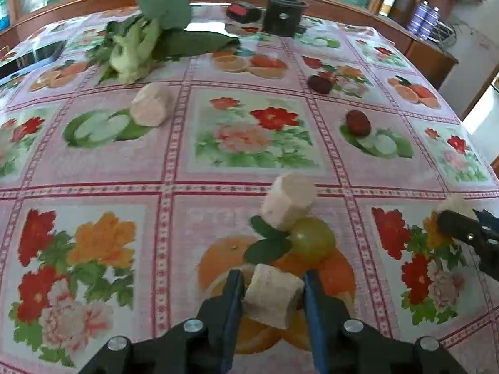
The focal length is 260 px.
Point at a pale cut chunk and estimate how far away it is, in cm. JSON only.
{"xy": [273, 301], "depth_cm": 10.9}
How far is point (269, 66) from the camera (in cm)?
26.1
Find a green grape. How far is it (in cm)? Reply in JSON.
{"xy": [311, 239], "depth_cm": 13.4}
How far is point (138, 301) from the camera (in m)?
0.111
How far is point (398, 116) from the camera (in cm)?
26.3
